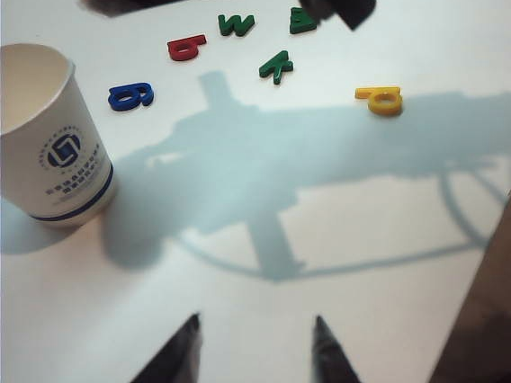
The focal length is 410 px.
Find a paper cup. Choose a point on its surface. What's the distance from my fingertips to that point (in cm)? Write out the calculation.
Where the fingertips would meet: pixel (255, 331), depth ≈ 9.5 cm
Paper cup: pixel (58, 180), depth ≈ 20.7 cm
Ahead = object depth - fingertip depth = 20.7 - 9.5 = 11.2 cm
Right of the fingertips ≈ -11.0 cm
Down from the fingertips ≈ -3.2 cm
Straight-line distance = √(ahead² + right² + down²) = √(11.2² + (-11.0)² + (-3.2)²) = 16.0 cm
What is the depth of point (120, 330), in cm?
20.2
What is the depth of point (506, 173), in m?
0.25
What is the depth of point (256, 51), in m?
0.34
